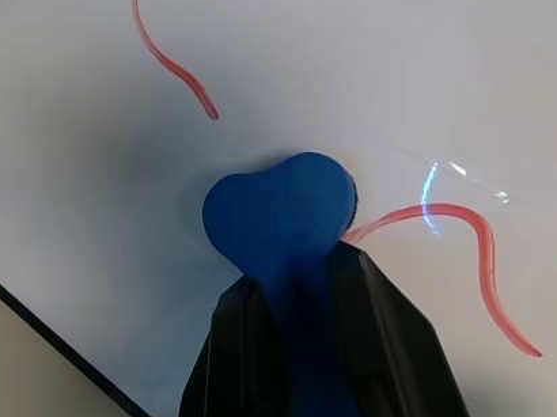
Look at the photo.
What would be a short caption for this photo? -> Robot gripper wiping a marked whiteboard
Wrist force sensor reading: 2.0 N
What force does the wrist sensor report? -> 2.0 N
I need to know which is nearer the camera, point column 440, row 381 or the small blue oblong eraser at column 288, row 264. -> Point column 440, row 381
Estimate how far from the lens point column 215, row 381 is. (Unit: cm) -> About 9.3 cm
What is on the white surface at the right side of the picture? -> It is a curved red line, which looks like a marker stroke.
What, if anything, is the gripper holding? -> The gripper is holding a blue object with a rounded, lobed end.
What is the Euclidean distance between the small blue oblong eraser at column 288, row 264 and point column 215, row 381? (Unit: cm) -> About 3.7 cm
